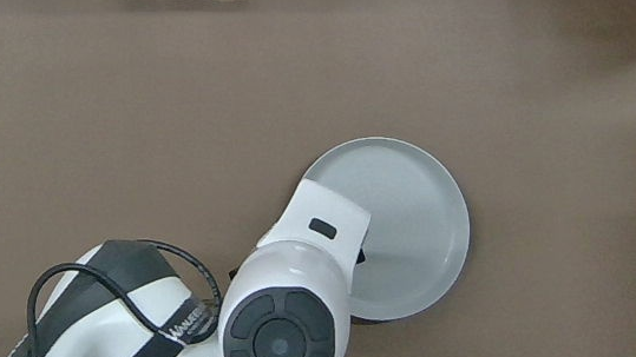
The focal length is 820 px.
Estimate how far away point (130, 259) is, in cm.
56.1
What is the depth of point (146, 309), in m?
0.55
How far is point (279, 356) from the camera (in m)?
0.49
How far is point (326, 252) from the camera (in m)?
0.63
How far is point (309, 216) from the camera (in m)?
0.64
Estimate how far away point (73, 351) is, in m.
0.52
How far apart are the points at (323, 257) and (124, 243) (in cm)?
15.1
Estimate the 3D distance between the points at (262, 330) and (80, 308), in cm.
12.3
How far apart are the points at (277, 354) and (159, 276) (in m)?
0.11
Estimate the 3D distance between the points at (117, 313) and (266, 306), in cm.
10.6
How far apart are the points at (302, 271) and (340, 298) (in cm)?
3.4
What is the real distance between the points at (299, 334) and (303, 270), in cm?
4.7
